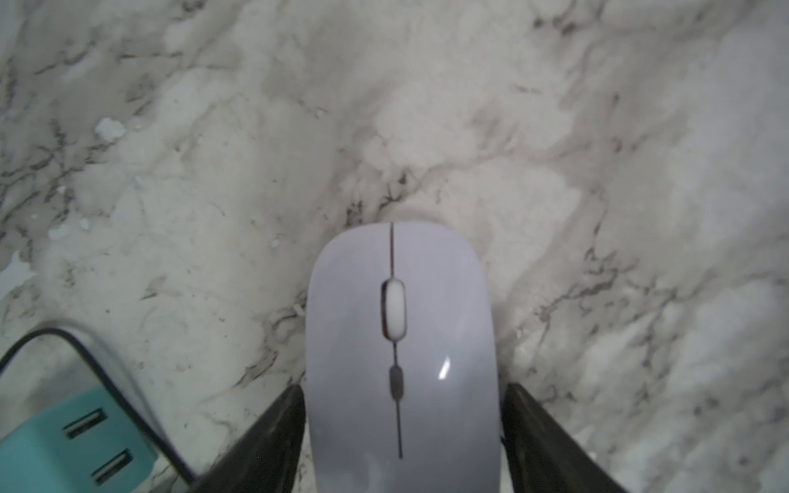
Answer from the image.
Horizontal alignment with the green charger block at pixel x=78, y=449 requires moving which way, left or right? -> Left.
